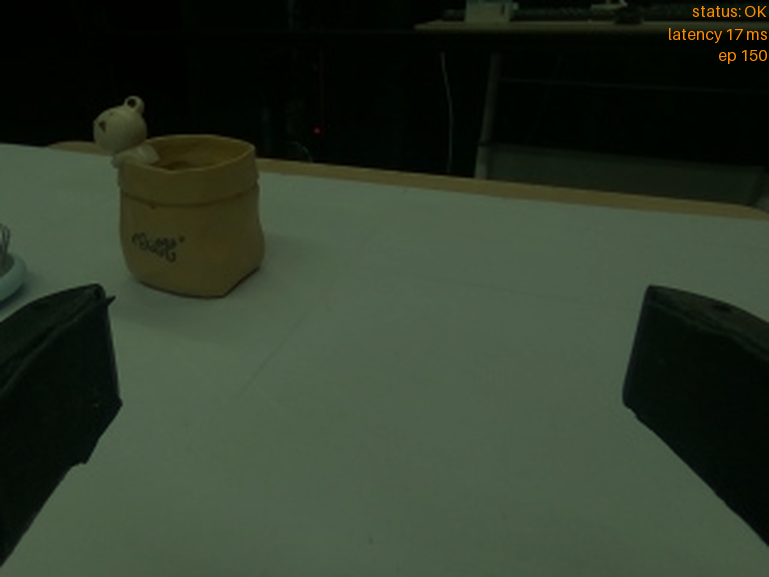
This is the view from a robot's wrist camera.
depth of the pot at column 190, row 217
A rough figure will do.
276 millimeters

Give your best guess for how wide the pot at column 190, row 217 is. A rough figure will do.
78 millimeters

